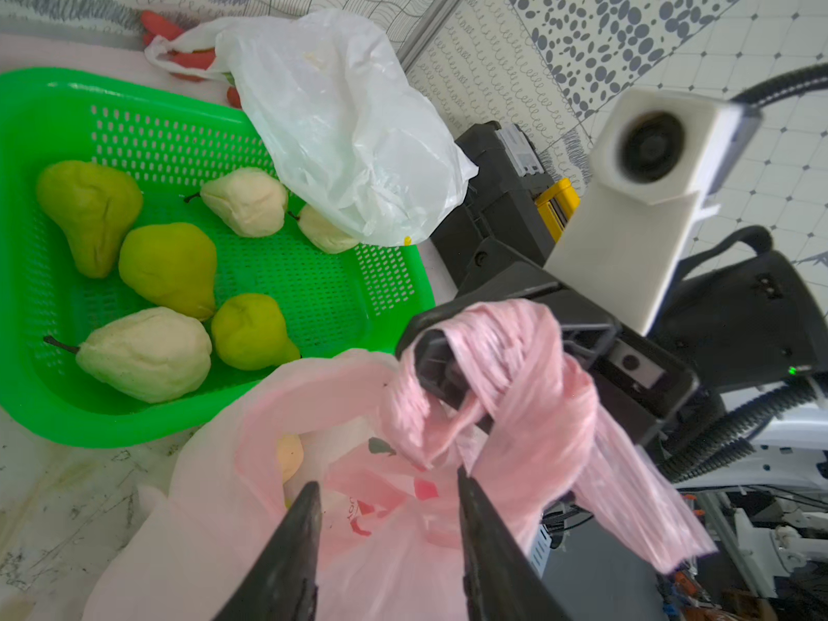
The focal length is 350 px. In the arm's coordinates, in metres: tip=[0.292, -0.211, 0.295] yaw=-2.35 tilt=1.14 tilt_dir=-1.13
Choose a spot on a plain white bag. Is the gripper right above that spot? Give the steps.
Plain white bag: at (358, 141)
Spot straight below the gripper: (187, 521)
Gap right in the image ≈ 0.054 m
Gap up in the image ≈ 0.345 m
Image right, in the arm's axes = (cos(yaw), sin(yaw)) = (cos(-2.35), sin(-2.35)) = (-0.703, -0.711)
Image up, in the arm's axes = (-sin(yaw), cos(yaw)) = (0.711, -0.703)
Move = gap right × image right + gap up × image up = 0.054 × (-0.703, -0.711) + 0.345 × (0.711, -0.703) = (0.207, -0.281) m
Goal = tip + move = (0.292, -0.211) + (0.207, -0.281) = (0.499, -0.492) m
Distance to move = √(0.207² + (-0.281)²) = 0.349 m
Lined up (within 0.02 m)? 0.349 ≥ 0.02, so no
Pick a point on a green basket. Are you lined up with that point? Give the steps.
Green basket: at (41, 117)
Spot straight below the gripper: (187, 521)
Gap right in the image ≈ -0.181 m
Gap up in the image ≈ 0.236 m
Image right, in the arm's axes = (cos(yaw), sin(yaw)) = (cos(-2.35), sin(-2.35)) = (-0.703, -0.711)
Image up, in the arm's axes = (-sin(yaw), cos(yaw)) = (0.711, -0.703)
Move = gap right × image right + gap up × image up = -0.181 × (-0.703, -0.711) + 0.236 × (0.711, -0.703) = (0.295, -0.037) m
Goal = tip + move = (0.292, -0.211) + (0.295, -0.037) = (0.587, -0.248) m
Distance to move = √(0.295² + (-0.037)²) = 0.297 m
Lined up (within 0.02 m)? 0.297 ≥ 0.02, so no
